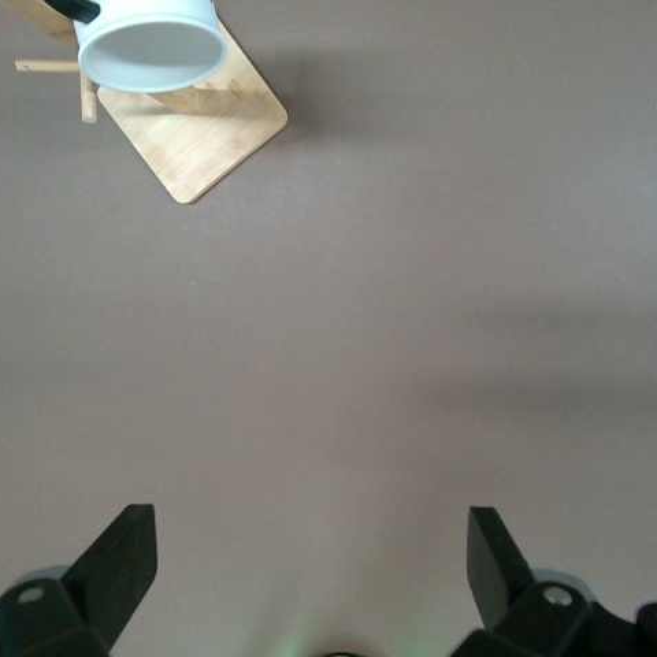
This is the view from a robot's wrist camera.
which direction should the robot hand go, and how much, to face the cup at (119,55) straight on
left by 13.4 cm / up by 22.5 cm
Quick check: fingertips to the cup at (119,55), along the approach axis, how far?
19.3 cm
